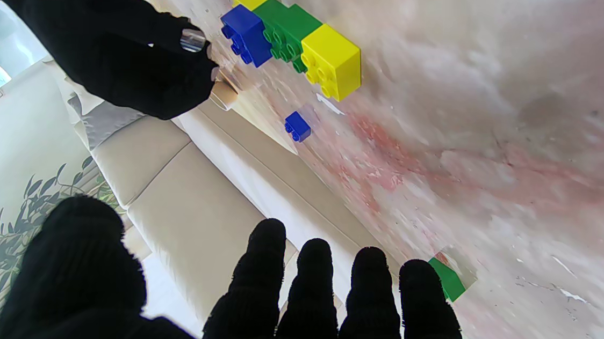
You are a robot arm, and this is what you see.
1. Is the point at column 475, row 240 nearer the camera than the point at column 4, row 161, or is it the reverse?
The point at column 475, row 240.
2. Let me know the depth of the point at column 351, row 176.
15.0 inches.
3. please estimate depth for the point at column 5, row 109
33.9 inches.
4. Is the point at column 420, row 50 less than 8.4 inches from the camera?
Yes.
